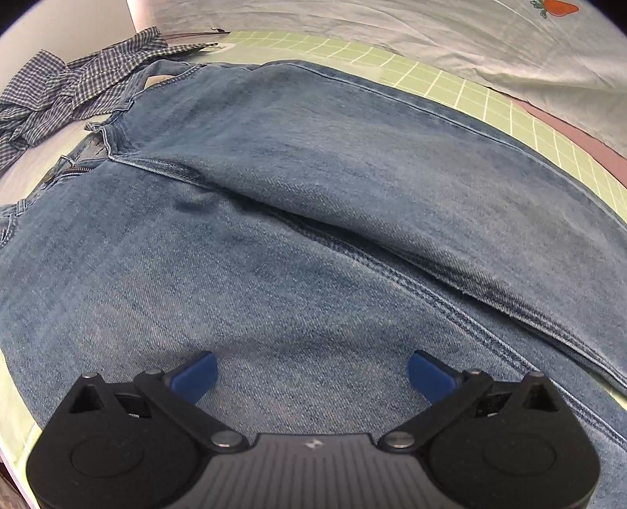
[INFO] distance camera to the spot at pixel column 261, row 282: 15.4 cm
[INFO] distance camera to the spot at pixel column 213, row 325: 14.5 cm
[INFO] distance camera to the spot at pixel column 354, row 240: 16.0 cm
[INFO] distance camera to the spot at pixel column 254, row 430: 13.1 cm
[INFO] distance camera to the spot at pixel column 243, row 349: 14.4 cm
[INFO] distance camera to the spot at pixel column 93, row 350: 13.2 cm
[INFO] spatial distance the spot at pixel column 294, row 89 to the spot at pixel column 254, row 430: 29.0 cm
[INFO] depth of the spot at pixel column 294, row 89: 24.3 cm
